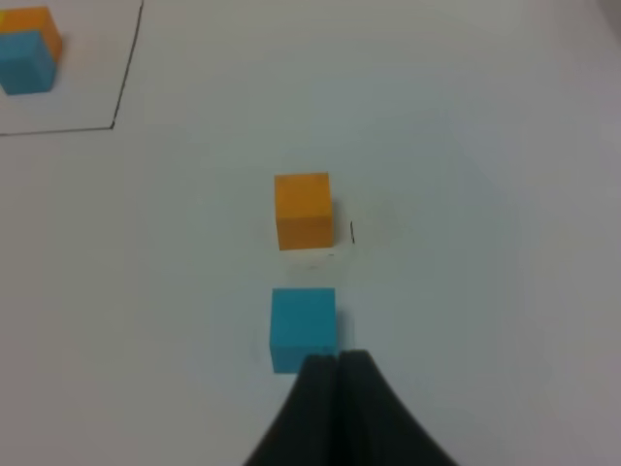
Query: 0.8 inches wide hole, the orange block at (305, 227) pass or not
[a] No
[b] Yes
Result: a
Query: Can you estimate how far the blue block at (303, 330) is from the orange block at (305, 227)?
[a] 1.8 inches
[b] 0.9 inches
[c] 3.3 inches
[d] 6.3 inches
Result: c
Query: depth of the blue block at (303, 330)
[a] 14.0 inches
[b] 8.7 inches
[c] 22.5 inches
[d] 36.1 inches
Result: a
